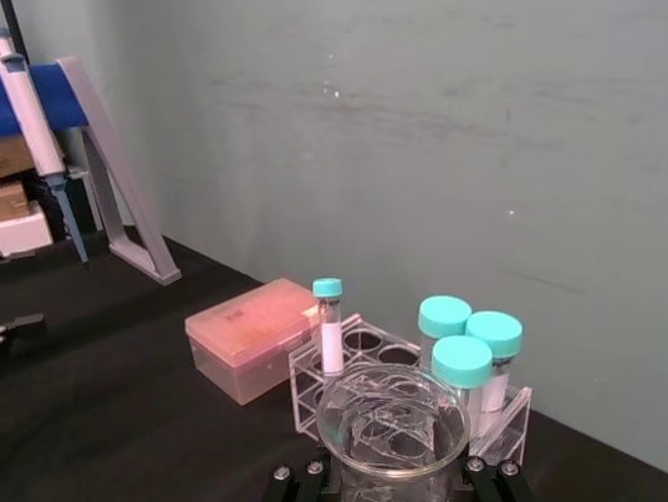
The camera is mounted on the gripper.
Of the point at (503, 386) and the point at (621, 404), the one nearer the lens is the point at (503, 386).
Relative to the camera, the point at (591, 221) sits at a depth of five hundred ninety-three millimetres.
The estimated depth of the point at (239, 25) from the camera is nine hundred thirty-seven millimetres.
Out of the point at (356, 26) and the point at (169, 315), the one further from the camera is the point at (356, 26).
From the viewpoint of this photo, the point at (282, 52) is eight hundred eighty millimetres away.
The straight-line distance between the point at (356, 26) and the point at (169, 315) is five hundred four millimetres.
